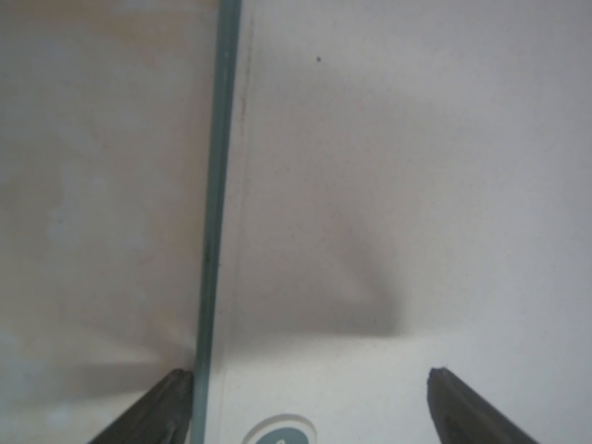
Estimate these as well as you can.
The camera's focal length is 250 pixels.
Distance of pixel (x=541, y=146) relative to pixel (x=53, y=360) in millimeters?
=> 199
Distance of pixel (x=471, y=356) relative to pixel (x=118, y=379) in millimeters?
=> 157
Distance of pixel (x=347, y=296) relative to pixel (x=403, y=331) in millimeters?
=> 35
